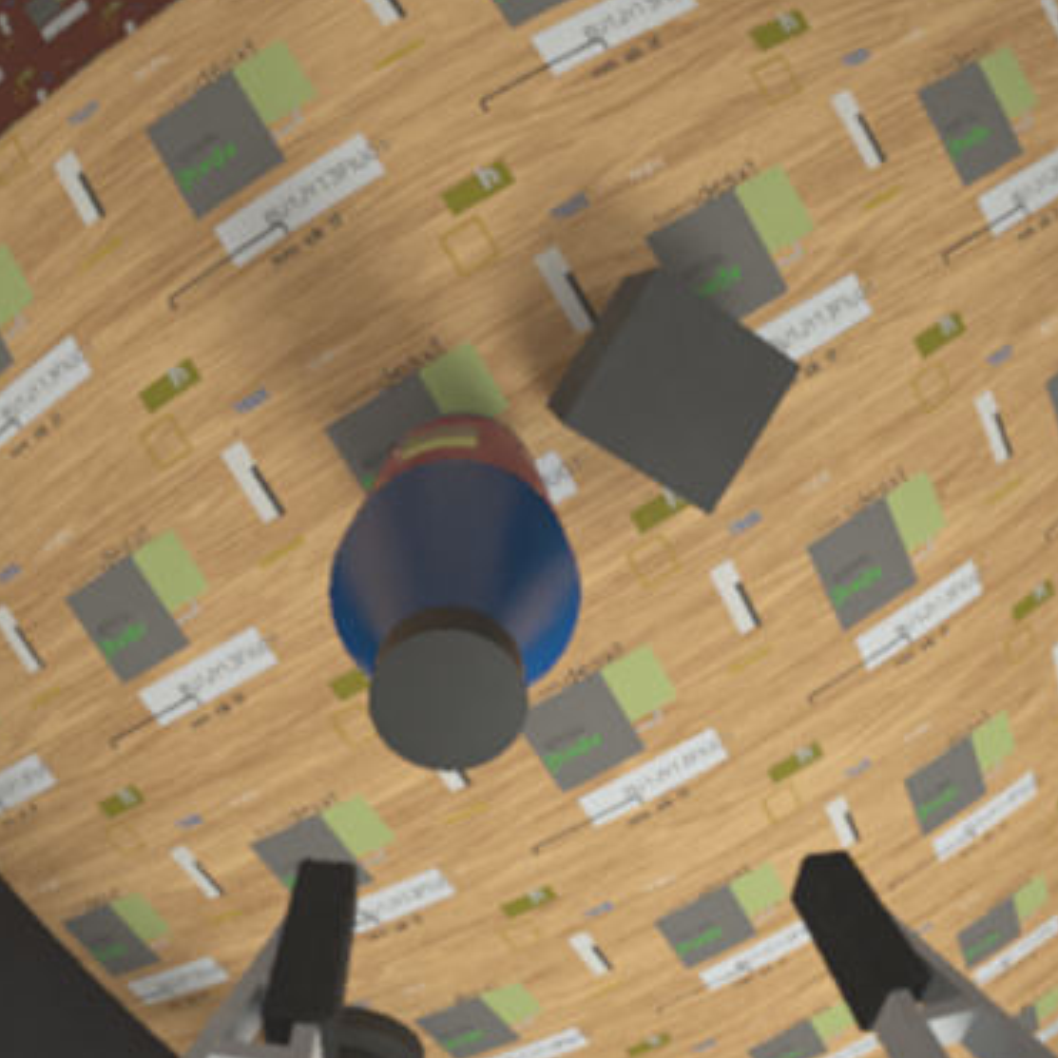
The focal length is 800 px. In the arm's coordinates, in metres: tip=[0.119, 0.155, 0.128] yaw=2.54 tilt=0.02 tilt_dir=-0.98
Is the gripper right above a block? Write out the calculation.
Block: pixel (674, 386)
Where the gripper would land: (534, 622)
Gap right in the image: about 0.053 m
Gap up in the image: about 0.047 m
Image right, in the arm's axes = (cos(yaw), sin(yaw)) = (cos(2.54), sin(2.54)) = (-0.824, 0.566)
Image up, in the arm's axes = (-sin(yaw), cos(yaw)) = (-0.566, -0.824)
Move = gap right * image right + gap up * image up = 0.053 * (-0.824, 0.566) + 0.047 * (-0.566, -0.824) = (-0.070, -0.009) m
Target = tip + move = (0.119, 0.155) + (-0.070, -0.009) = (0.049, 0.146) m
Length of the move = sqrt((-0.070)^2 + (-0.009)^2) = 0.071 m
Lined up (within 0.02 m)? 0.071 >= 0.02, so no
